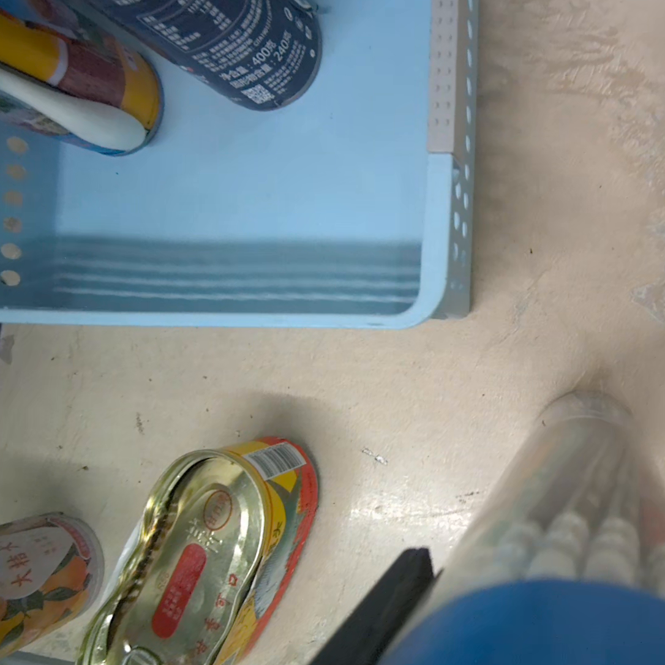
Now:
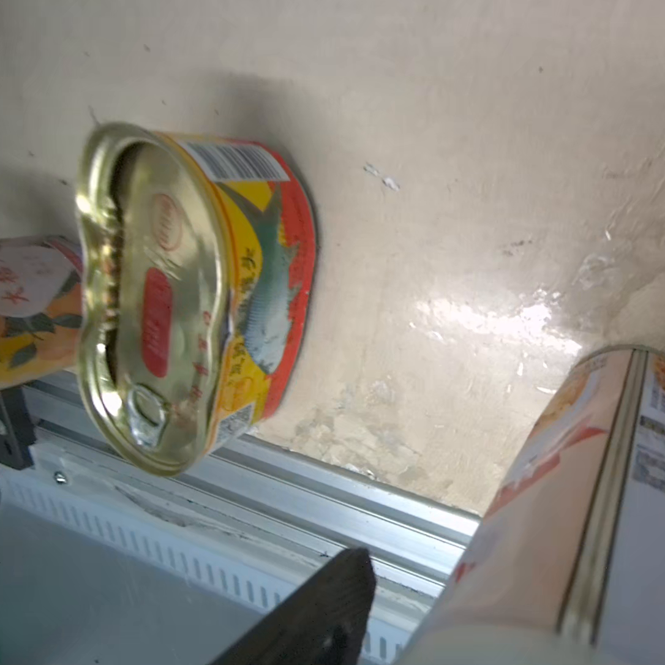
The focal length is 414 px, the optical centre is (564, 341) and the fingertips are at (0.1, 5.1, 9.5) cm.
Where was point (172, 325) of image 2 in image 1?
[196, 588]
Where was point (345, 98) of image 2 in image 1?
[354, 409]
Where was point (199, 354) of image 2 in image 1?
[214, 611]
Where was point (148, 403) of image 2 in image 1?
out of view
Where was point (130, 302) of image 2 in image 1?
[156, 573]
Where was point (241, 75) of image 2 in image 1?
[277, 394]
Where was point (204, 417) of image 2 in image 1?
out of view
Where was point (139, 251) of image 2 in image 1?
[183, 531]
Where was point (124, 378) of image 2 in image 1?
[121, 645]
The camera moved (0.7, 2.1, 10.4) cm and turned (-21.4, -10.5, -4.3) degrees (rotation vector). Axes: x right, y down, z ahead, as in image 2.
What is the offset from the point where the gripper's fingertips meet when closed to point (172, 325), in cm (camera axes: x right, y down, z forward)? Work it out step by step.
Same point in image 1: (196, 588)
Lens distortion: small
Without the rotation = (196, 588) rotated by (21.4, 10.5, 4.3) degrees = (337, 374)
Shift in x = 337 - 172 = 165 px
Pixels from centre = 337 - 564 = -227 px
Depth = (focal length × move right - pixels from centre × move ahead) / shift = (414 × 0.7 - (-227) × 10.4) / 165 = (289.8 - (-2360.8)) / 165 = 2650.6 / 165 = 16.1 cm
Right of the camera = (x - centre x) × depth / focal length = (172 - 564) × 16.1 / 414 = -15.2 cm
Down from the camera = (y - centre y) × depth / focal length = (325 - 341) × 16.1 / 414 = -0.6 cm
From the fingertips = (right, down, depth) - fingertips = (-15.2, -0.6, 16.1) - (0.1, 5.1, 9.5) = (-15.3, -5.7, 6.6) cm
Between the fingers? no
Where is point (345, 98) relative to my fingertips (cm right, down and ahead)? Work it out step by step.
Same point in image 1: (354, 409)
Lens distortion: small, but non-square pixels can throw off triangulation
Estimated depth ≈ 16.1 cm
Right of the camera ≈ -8.5 cm
Down from the camera ≈ -8.8 cm
From the fingertips = (right, down, depth) - fingertips = (-8.5, -8.8, 16.1) - (0.1, 5.1, 9.5) = (-8.6, -13.9, 6.6) cm
Between the fingers? no
